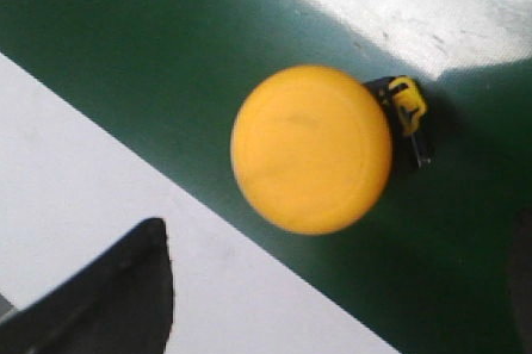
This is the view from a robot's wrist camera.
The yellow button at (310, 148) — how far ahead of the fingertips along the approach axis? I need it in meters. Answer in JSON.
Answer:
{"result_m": 0.024}
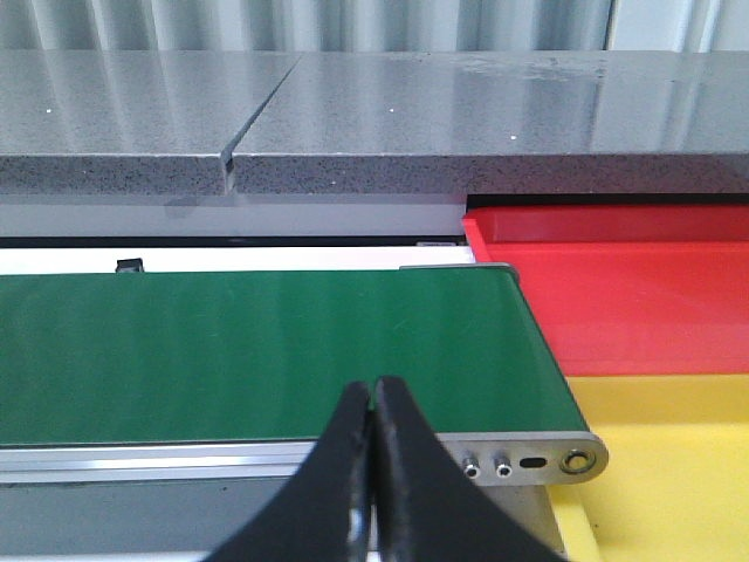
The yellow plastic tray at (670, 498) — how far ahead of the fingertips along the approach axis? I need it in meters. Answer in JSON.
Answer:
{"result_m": 0.146}
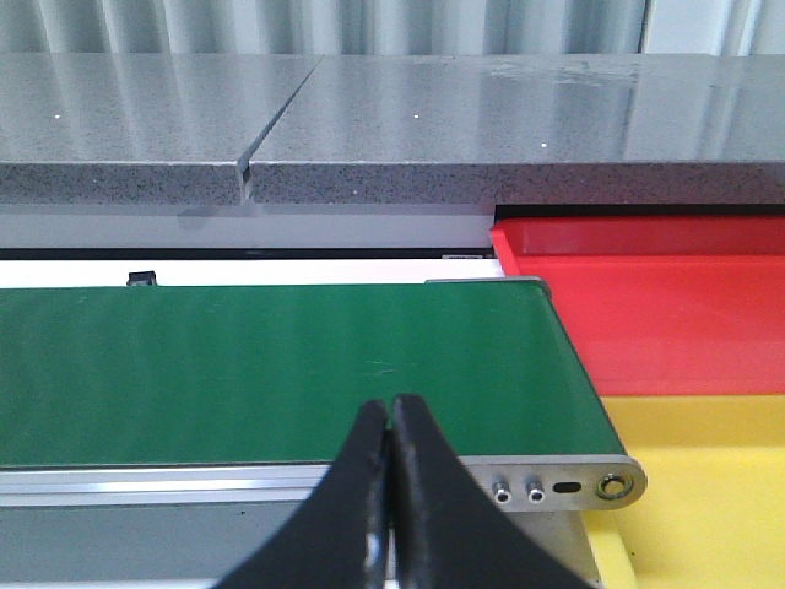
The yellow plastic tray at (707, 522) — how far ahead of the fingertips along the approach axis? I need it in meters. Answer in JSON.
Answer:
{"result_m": 0.146}
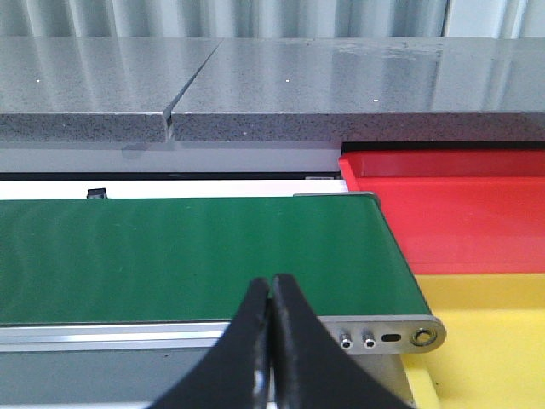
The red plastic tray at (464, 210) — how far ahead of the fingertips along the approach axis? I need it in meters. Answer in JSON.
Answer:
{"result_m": 0.353}
